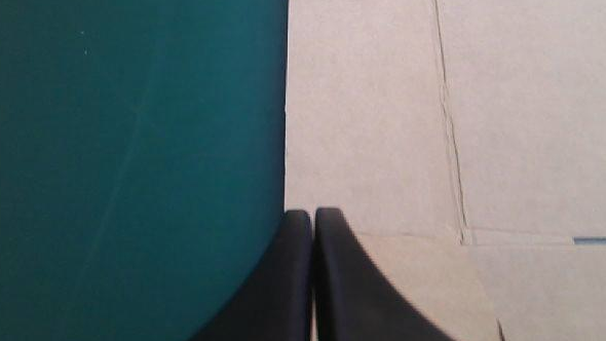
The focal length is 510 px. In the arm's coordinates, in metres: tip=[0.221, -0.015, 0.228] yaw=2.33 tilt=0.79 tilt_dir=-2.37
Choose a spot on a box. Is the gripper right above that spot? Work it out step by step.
Box: pixel (478, 76)
Spot straight below the gripper: (317, 300)
Error right in the image ~ 0.102 m
Error up in the image ~ 0.126 m
Image right, in the arm's axes = (cos(yaw), sin(yaw)) = (cos(2.33), sin(2.33)) = (-0.688, 0.725)
Image up, in the arm's axes = (-sin(yaw), cos(yaw)) = (-0.725, -0.688)
Move = error right * image right + error up * image up = 0.102 * (-0.688, 0.725) + 0.126 * (-0.725, -0.688) = (-0.162, -0.013) m
New position = tip + move = (0.221, -0.015) + (-0.162, -0.013) = (0.059, -0.028) m
Distance to move = sqrt((-0.162)**2 + (-0.013)**2) = 0.163 m
Lined up (within 0.02 m)? 0.163 >= 0.02, so no
